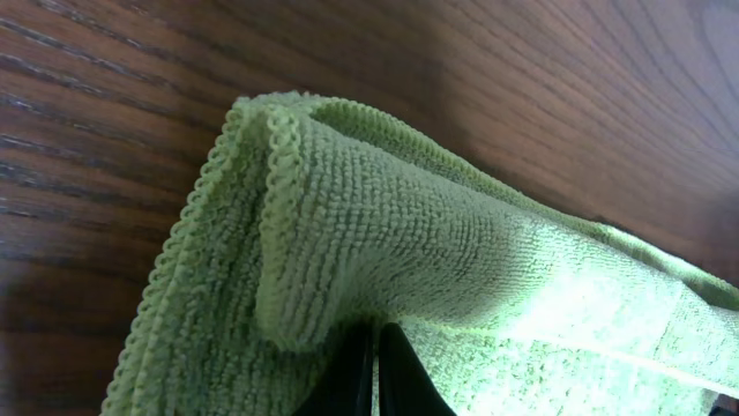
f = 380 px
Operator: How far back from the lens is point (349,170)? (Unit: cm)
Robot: Approximately 6.8 cm
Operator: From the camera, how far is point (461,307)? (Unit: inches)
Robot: Approximately 4.0 in
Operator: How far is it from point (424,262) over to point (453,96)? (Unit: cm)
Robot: Approximately 5.2 cm
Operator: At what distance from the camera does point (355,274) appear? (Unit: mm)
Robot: Approximately 76 mm
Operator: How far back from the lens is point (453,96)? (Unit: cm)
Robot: Approximately 10.8 cm
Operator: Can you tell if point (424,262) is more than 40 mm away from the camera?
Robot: Yep
